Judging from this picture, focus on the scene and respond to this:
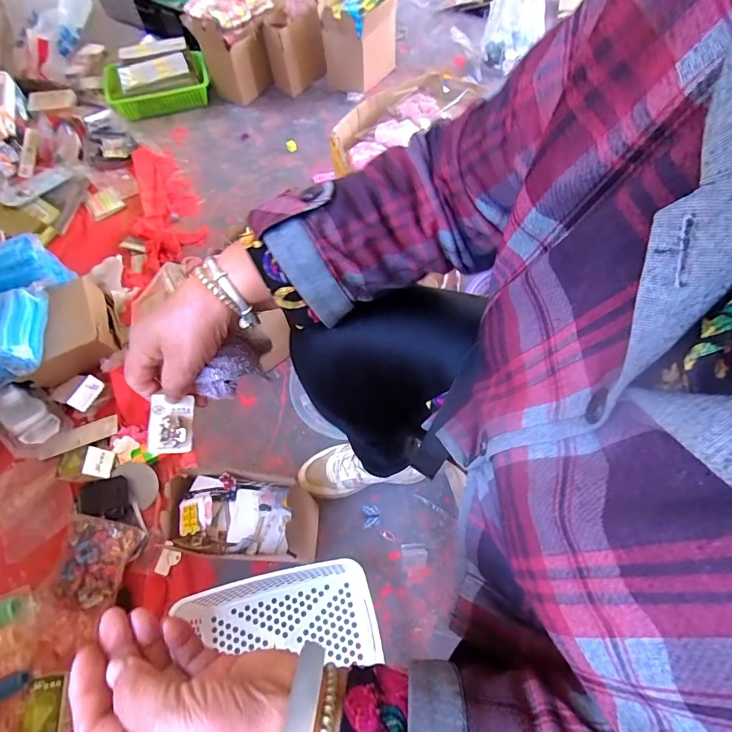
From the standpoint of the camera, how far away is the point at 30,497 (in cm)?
75.5

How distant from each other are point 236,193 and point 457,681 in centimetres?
131.0

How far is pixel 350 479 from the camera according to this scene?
707 millimetres

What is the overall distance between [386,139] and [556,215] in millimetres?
787

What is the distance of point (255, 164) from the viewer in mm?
1357

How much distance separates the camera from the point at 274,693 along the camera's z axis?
0.185 m

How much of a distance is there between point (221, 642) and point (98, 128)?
1596mm

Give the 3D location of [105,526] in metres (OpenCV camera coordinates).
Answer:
(-0.458, 0.288, 0.708)

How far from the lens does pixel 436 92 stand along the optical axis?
3.356ft

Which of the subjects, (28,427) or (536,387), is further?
(28,427)

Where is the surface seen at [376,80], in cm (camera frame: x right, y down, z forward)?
(4.2, -101.9, 156.7)

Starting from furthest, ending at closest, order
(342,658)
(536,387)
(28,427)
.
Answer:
(28,427) > (342,658) > (536,387)

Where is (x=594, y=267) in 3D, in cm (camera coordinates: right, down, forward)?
(11.2, -4.7, 20.2)

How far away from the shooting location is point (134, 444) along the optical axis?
79.9 cm

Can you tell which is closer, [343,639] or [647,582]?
[647,582]

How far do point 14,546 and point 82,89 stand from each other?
1701mm

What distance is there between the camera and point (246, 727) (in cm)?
17.0

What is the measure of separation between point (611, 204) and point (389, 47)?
1.667 metres

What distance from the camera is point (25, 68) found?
1.619 meters

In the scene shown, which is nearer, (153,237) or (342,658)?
(342,658)

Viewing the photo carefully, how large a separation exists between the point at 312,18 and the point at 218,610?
1803 millimetres

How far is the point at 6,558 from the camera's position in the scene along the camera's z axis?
2.377 ft

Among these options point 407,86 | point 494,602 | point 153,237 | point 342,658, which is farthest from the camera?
point 153,237
